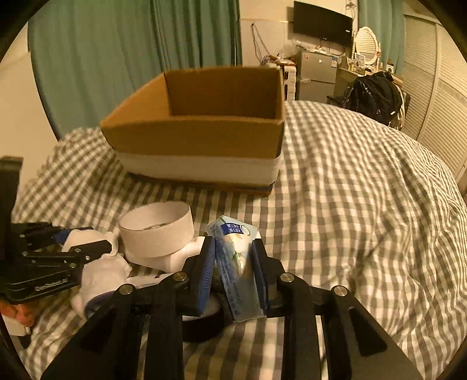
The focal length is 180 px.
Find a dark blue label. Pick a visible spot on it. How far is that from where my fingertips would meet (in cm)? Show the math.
Where the fingertips would meet: pixel (234, 245), depth ≈ 12.9 cm
Dark blue label: pixel (227, 227), depth ≈ 11.1 cm
Forward = object depth - fingertip depth = 11.1 - 12.9 = -1.8 cm
Right of the fingertips ≈ -0.4 cm
Down from the fingertips ≈ -1.7 cm
Total distance = sqrt(forward^2 + right^2 + down^2) = sqrt((-1.8)^2 + (-0.4)^2 + (-1.7)^2) = 2.5 cm
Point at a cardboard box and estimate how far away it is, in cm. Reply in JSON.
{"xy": [206, 126], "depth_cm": 14.8}
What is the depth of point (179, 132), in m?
0.157
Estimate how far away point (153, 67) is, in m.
1.412
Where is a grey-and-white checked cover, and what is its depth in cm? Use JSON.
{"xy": [362, 210], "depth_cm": 17.9}
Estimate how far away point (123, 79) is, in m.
0.927
